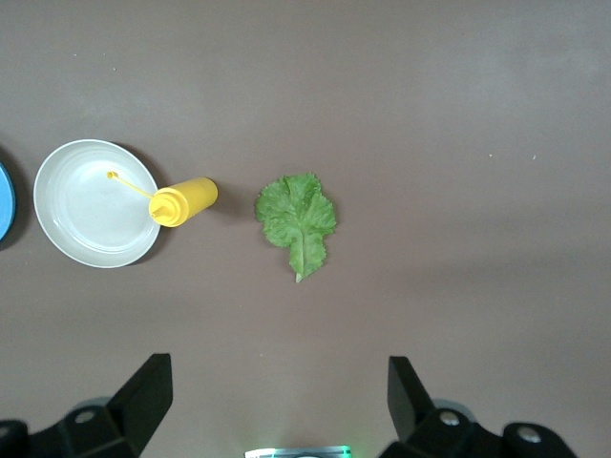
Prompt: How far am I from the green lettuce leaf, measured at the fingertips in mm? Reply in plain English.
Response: About 410mm.

